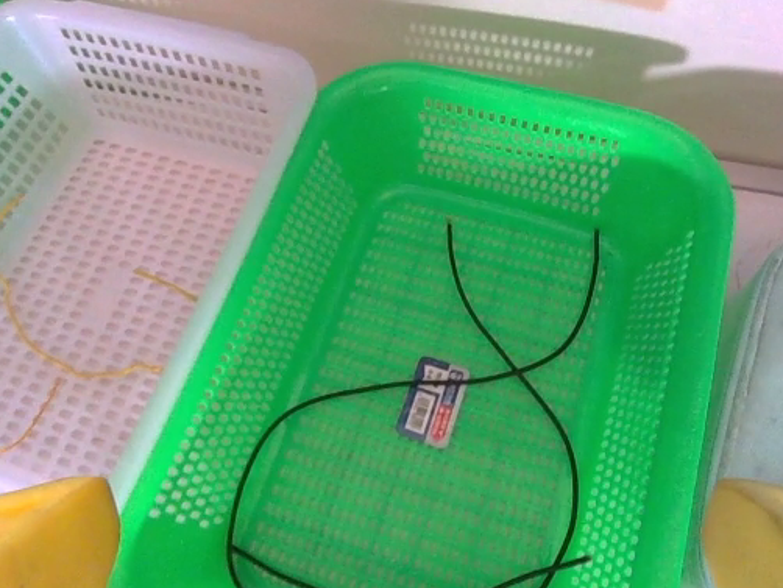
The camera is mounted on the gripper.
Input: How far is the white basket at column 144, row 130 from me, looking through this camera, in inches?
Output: 19.6 inches
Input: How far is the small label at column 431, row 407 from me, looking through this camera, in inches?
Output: 15.8 inches
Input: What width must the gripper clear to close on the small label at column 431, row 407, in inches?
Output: 1.4 inches
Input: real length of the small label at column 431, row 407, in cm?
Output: 5.3 centimeters
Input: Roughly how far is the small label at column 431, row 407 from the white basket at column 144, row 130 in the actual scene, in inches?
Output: 12.8 inches
